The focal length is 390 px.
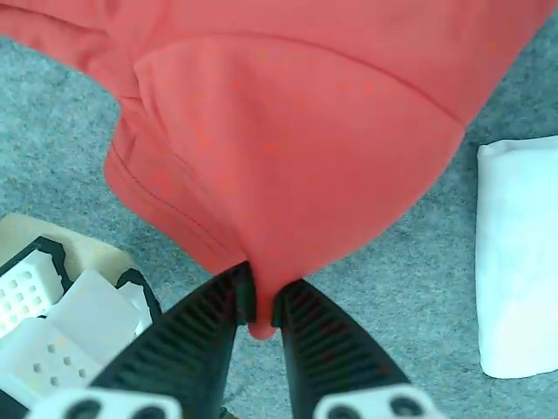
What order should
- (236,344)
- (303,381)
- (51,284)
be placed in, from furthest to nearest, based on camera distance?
(236,344), (51,284), (303,381)

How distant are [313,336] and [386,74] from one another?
0.355 ft

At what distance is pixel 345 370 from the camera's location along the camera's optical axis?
0.286 ft

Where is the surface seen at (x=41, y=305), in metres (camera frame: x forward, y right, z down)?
(0.225, -0.140, 0.055)

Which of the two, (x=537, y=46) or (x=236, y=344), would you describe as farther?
(x=236, y=344)

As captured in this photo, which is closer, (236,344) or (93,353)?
(93,353)

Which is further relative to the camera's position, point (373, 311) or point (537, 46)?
point (373, 311)

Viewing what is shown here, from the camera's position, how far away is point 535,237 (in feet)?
0.677

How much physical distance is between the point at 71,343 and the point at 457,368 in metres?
0.239

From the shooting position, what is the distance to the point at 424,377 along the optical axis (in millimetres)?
274

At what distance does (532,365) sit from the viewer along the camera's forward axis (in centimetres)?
23.1

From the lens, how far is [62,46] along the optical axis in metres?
0.180

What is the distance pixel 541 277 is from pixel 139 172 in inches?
8.70

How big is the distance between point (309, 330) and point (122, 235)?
162 mm

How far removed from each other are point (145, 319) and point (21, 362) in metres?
0.100

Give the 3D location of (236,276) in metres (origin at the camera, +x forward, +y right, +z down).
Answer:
(0.128, -0.016, 0.022)

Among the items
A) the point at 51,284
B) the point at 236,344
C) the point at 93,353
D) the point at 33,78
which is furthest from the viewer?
the point at 236,344

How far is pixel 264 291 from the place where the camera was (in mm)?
133

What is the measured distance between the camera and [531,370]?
0.232 meters

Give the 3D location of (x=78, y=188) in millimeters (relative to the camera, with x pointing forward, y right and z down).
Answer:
(216, -113, -12)

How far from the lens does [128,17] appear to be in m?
0.166

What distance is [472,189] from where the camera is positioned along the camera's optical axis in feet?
0.719

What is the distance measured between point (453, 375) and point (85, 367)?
0.233 meters
